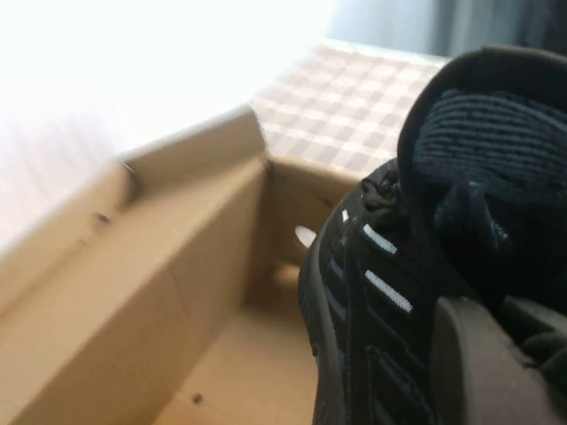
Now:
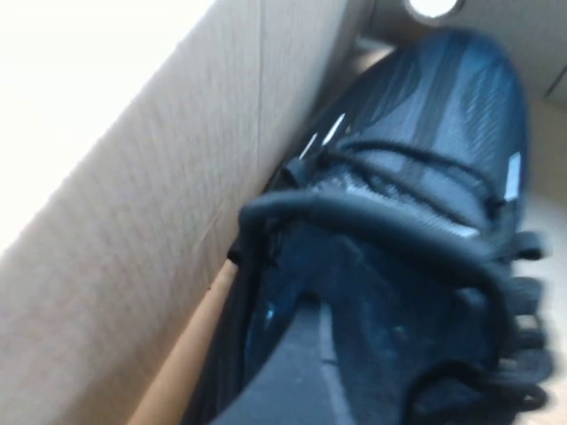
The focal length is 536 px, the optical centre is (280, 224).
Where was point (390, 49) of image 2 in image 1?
[287, 263]
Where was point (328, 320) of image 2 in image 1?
on the gripper
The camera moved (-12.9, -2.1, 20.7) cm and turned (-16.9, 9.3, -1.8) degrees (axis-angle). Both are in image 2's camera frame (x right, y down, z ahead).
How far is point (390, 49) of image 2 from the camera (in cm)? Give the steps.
Match in image 1: (287, 263)
Lens distortion: small
Corrected for the turn = (287, 263) rotated by (16.9, -9.3, 1.8) degrees = (199, 101)
Disparity in x = 199 - 390 = -191 px
Pixels from centre = 199 - 280 = -81 px
Depth = (focal length * move right - pixels from centre * move ahead) / disparity = (536 * (-12.9) - (-81) * 20.7) / (-191) = (-6914.4 - (-1676.7)) / (-191) = -5237.7 / (-191) = 27.4 cm
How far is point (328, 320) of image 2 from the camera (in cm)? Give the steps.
Match in image 1: it moves with the camera, so can't triangulate
Depth by eye ≈ 10.1 cm
